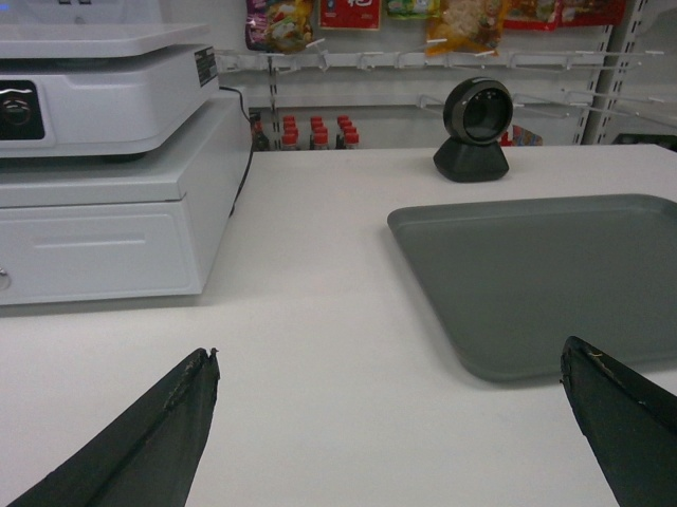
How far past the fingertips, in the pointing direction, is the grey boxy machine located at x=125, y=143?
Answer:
~22.2 centimeters.
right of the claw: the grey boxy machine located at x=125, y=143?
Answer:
No.
